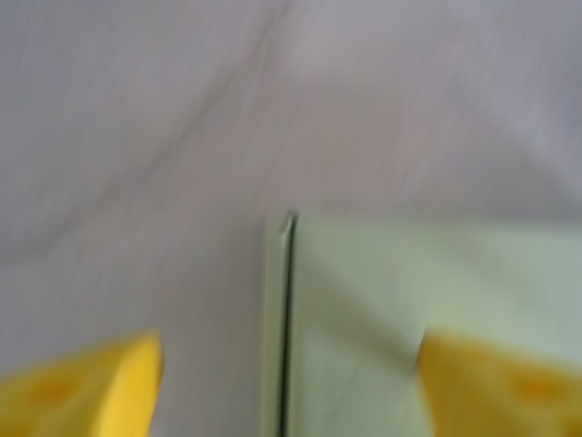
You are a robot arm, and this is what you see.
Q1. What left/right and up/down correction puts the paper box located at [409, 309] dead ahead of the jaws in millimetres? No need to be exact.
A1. 35 millimetres to the right and 4 millimetres up

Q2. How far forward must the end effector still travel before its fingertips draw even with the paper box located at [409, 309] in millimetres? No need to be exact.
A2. 13 millimetres

